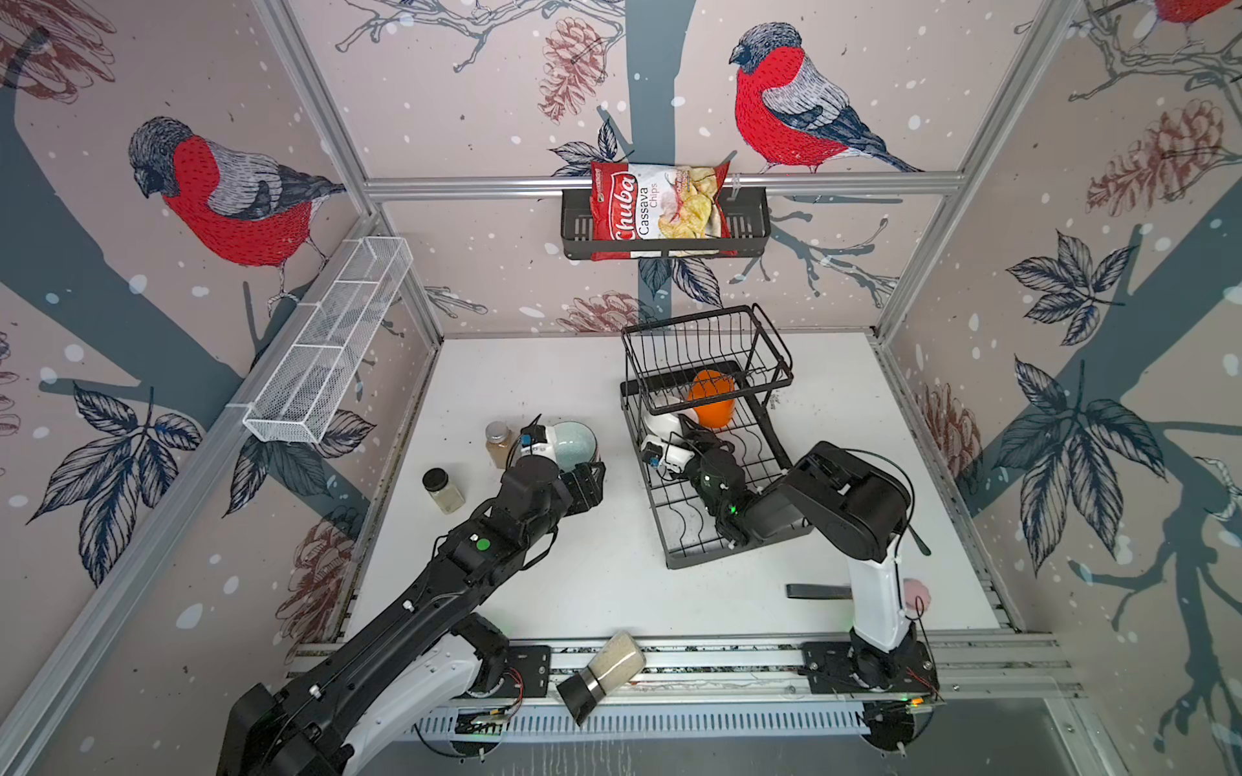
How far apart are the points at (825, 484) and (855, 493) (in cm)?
5.3
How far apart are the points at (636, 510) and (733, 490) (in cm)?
25.3
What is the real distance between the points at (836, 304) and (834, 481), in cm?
74.4
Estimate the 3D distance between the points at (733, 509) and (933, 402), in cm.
61.6
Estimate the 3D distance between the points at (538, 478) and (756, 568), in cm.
48.8
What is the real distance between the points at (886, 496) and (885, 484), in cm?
1.5
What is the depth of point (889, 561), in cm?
56.1
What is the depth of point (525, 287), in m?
1.168
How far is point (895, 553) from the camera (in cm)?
56.7
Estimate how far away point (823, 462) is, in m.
0.589
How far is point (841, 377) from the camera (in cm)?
115.3
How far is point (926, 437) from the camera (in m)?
1.085
